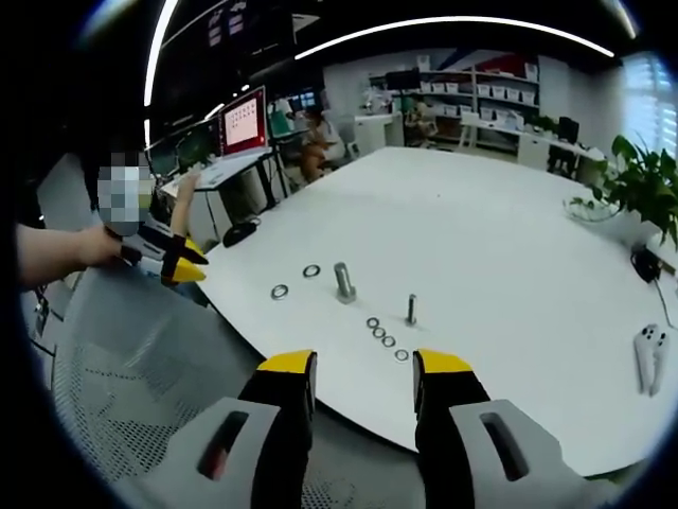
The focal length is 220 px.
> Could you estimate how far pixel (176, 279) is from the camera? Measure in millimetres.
approximately 219 millimetres
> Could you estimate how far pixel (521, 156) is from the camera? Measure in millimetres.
approximately 2011 millimetres
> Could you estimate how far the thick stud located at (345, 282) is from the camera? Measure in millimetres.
approximately 343 millimetres
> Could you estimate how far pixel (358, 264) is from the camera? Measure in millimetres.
approximately 425 millimetres
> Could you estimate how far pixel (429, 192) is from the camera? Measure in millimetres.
approximately 640 millimetres
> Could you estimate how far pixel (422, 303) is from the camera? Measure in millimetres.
approximately 331 millimetres
